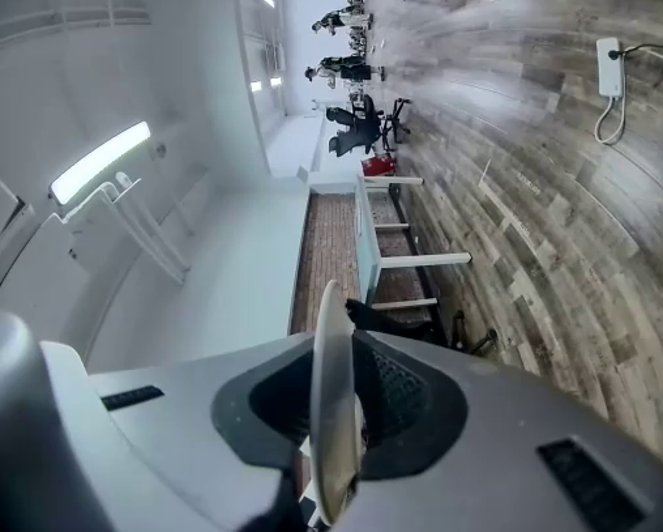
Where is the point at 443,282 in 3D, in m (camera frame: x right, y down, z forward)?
(1.061, 0.183, 1.734)

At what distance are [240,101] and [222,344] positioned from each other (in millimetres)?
3037

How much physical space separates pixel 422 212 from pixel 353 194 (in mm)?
1401

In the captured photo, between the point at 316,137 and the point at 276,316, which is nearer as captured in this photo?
the point at 276,316

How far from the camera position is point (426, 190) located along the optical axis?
191.5cm

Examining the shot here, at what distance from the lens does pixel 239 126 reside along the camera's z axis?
236.3 cm

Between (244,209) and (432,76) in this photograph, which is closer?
(432,76)

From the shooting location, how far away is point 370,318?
4.511 feet

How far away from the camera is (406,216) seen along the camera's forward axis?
2.615 metres

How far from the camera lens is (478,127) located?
3.074 ft

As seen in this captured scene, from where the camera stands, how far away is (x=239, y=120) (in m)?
2.305

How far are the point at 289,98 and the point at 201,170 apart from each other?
500.9cm

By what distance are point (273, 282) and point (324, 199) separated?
1729 millimetres

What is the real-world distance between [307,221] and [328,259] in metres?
0.780

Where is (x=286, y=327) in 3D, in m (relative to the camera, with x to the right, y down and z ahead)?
(-0.414, 0.568, 1.793)

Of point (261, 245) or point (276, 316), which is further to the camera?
point (261, 245)

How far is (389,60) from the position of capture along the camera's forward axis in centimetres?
231.2

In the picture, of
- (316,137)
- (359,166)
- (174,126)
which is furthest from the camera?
(316,137)

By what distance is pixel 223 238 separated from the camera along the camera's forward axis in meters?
2.526

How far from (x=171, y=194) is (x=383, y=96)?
161.71 inches

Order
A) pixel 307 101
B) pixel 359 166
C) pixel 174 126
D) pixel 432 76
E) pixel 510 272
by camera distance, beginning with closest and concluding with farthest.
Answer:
1. pixel 510 272
2. pixel 432 76
3. pixel 174 126
4. pixel 359 166
5. pixel 307 101

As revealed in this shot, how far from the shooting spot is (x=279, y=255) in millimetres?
2290

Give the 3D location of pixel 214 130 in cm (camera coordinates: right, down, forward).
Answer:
(-183.7, -201.1, 236.7)
